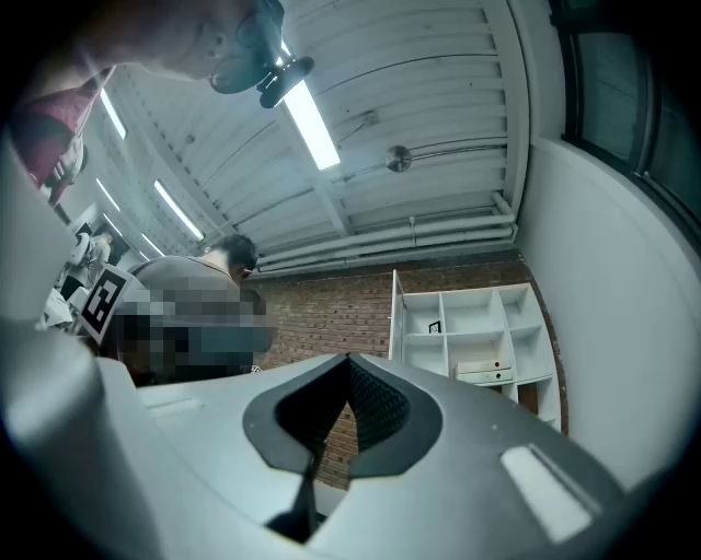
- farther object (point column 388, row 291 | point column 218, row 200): point column 218, row 200
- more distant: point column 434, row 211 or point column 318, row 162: point column 434, row 211
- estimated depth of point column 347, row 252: 1.85 m
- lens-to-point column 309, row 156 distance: 1.26 m
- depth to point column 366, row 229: 2.01 m
